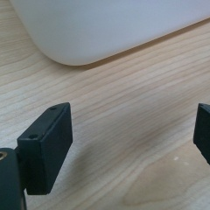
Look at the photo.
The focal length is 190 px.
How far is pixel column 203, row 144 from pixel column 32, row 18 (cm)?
12.0
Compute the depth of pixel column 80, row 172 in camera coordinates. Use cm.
11.3
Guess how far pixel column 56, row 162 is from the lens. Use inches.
3.1
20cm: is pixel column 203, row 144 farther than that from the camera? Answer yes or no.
no
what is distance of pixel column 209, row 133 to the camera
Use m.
0.082
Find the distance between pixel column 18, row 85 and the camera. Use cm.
14.4
